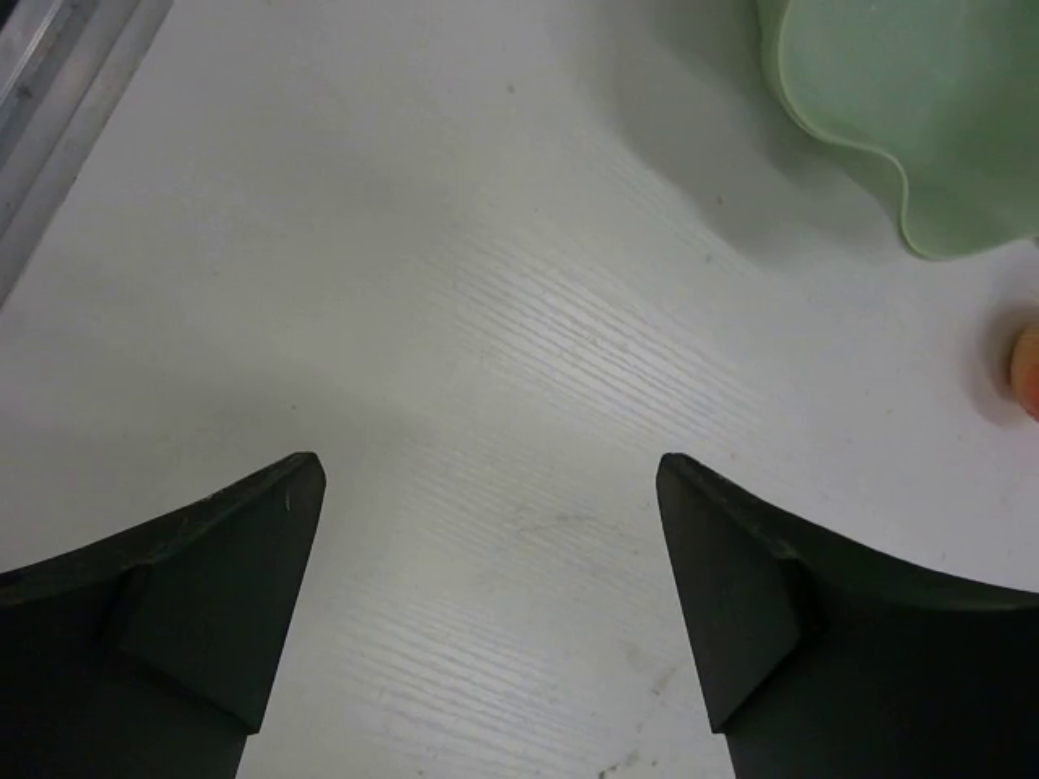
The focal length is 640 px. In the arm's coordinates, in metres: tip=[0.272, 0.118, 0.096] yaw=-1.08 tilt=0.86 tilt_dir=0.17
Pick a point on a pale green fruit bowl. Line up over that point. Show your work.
Pale green fruit bowl: pixel (926, 85)
Where the gripper would land: (414, 426)
Offset right in the picture ≈ 0.235 m
Offset up in the picture ≈ 0.148 m
Picture right, in the arm's axes = (cos(yaw), sin(yaw)) = (cos(-1.08), sin(-1.08)) = (0.471, -0.882)
Picture up, in the arm's axes = (-sin(yaw), cos(yaw)) = (0.882, 0.471)
Move = offset right * picture right + offset up * picture up = 0.235 * (0.471, -0.882) + 0.148 * (0.882, 0.471) = (0.241, -0.138) m
Goal = tip + move = (0.272, 0.118) + (0.241, -0.138) = (0.513, -0.020) m
Distance to move = sqrt(0.241^2 + (-0.138)^2) = 0.278 m
Lined up already (within 0.02 m)? 0.278 >= 0.02, so no
